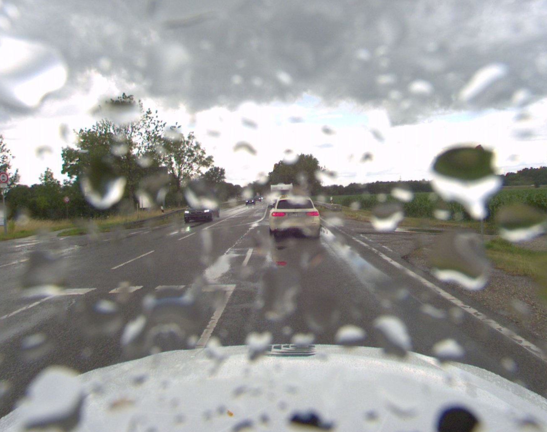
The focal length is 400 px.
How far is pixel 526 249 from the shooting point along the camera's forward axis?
11.8m

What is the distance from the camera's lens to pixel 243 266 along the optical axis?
8541 mm

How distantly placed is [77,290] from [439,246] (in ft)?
31.3

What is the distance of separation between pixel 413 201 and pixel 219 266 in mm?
26414

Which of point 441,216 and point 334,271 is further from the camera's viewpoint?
point 441,216

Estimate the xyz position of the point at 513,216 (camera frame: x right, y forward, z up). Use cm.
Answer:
(1260, 2120, 3)

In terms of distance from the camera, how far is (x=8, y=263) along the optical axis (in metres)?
11.4

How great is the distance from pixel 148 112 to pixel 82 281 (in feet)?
118

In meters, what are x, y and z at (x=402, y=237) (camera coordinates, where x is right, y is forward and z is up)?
(4.46, 14.02, -0.72)

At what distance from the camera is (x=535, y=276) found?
24.6 feet

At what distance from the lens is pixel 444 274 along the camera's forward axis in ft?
25.0

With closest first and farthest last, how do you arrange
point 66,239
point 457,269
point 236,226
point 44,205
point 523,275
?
point 523,275 → point 457,269 → point 236,226 → point 66,239 → point 44,205

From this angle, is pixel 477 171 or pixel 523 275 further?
pixel 477 171

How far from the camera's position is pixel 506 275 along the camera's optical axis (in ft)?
25.2

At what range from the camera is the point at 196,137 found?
5736 cm

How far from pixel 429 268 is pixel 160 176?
38583 mm

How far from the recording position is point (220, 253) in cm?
1045

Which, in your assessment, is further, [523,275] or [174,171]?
[174,171]

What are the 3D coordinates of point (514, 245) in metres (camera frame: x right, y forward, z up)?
(7.33, 12.35, -0.88)

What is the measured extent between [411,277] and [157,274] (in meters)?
4.71

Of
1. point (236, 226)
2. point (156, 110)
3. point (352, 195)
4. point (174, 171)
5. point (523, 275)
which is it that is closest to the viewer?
point (523, 275)

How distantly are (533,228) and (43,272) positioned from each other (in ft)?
68.1

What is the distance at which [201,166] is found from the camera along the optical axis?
58573mm
